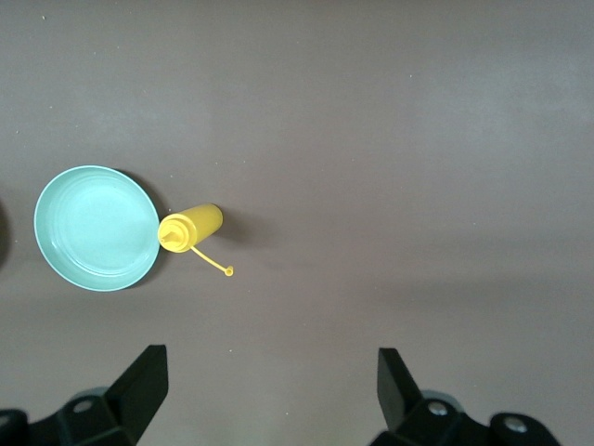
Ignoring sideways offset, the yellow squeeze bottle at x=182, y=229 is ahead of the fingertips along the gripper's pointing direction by 10.4 inches.
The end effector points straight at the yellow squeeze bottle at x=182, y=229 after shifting 4.9 inches left and 0.9 inches up.
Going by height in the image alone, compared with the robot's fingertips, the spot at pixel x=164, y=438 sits lower.
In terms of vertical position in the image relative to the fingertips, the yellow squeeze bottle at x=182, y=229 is further up.
